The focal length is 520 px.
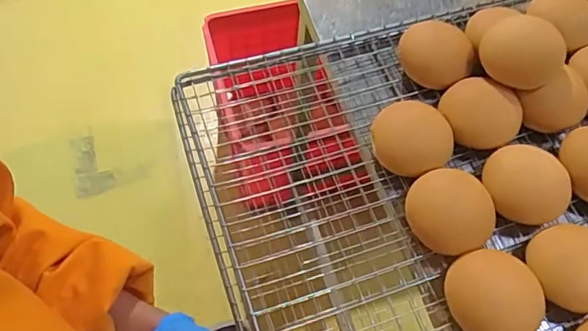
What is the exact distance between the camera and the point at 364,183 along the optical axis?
2.091 feet

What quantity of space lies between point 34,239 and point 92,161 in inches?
51.11

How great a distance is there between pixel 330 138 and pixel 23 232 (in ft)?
1.28

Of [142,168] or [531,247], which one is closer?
[531,247]

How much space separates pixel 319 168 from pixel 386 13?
28.6 cm

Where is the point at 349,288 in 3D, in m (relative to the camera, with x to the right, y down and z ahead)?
(0.061, 0.136, 0.578)

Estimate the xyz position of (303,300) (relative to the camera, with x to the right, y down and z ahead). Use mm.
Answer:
(11, 147, 568)

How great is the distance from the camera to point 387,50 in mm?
735

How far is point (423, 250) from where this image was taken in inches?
23.55

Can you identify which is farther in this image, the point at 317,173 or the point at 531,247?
the point at 317,173

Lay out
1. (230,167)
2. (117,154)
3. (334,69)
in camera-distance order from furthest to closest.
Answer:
(117,154) > (334,69) > (230,167)

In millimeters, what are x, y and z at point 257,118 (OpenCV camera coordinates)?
(-47, -61, 672)

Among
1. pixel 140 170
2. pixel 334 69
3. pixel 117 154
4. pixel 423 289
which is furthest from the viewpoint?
pixel 117 154

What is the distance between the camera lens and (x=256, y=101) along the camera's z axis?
68.1 centimetres

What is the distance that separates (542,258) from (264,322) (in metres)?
0.31

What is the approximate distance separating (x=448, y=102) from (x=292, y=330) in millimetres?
347

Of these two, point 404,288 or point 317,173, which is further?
point 317,173

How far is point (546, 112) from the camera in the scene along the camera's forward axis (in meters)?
0.66

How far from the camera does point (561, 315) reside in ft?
1.87

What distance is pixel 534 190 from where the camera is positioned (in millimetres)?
594

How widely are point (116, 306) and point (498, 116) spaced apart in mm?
486

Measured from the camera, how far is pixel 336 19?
2.584 ft

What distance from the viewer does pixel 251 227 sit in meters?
0.60
